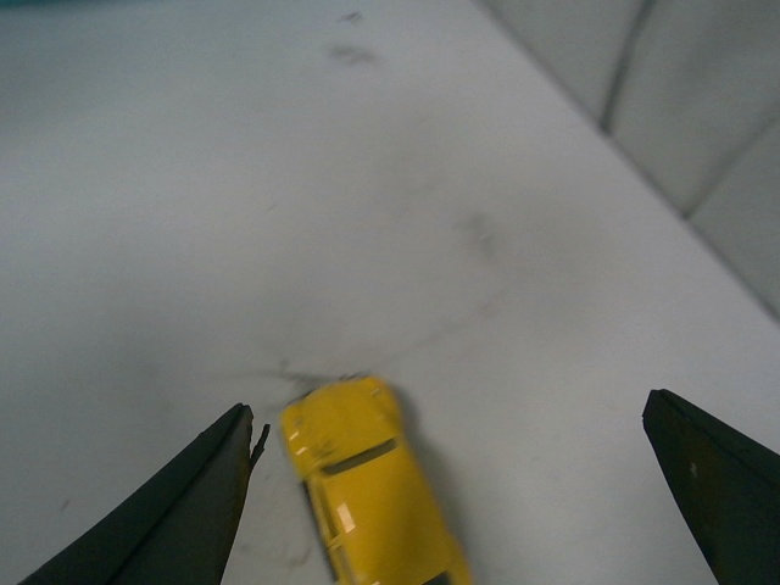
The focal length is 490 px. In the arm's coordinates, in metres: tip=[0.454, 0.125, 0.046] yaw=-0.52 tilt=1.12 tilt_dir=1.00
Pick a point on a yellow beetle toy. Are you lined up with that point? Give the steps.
Yellow beetle toy: pixel (365, 488)
Going straight down, the gripper lands at: (385, 492)
Gap right in the picture ≈ -0.007 m
Gap up in the picture ≈ 0.000 m
Picture right, in the arm's axes = (cos(yaw), sin(yaw)) = (cos(-0.52), sin(-0.52)) = (0.868, -0.497)
Picture up, in the arm's axes = (-sin(yaw), cos(yaw)) = (0.497, 0.868)
Move = gap right * picture right + gap up * picture up = -0.007 * (0.868, -0.497) + 0.000 * (0.497, 0.868) = (-0.006, 0.003) m
New position = tip + move = (0.454, 0.125) + (-0.006, 0.003) = (0.448, 0.128) m
Length of the move = sqrt((-0.006)^2 + 0.003^2) = 0.007 m
Lined up (within 0.02 m)? 0.007 < 0.02, so yes
